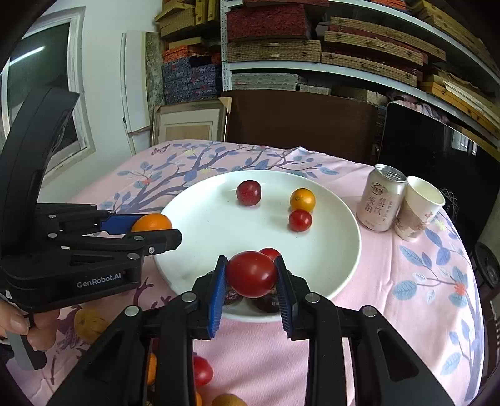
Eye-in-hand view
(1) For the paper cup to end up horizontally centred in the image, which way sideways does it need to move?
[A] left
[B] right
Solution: [A]
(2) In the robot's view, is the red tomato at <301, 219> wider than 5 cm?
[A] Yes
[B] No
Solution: [B]
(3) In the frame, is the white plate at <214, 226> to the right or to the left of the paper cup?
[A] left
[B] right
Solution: [A]
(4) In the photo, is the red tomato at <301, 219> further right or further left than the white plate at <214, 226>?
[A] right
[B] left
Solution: [A]
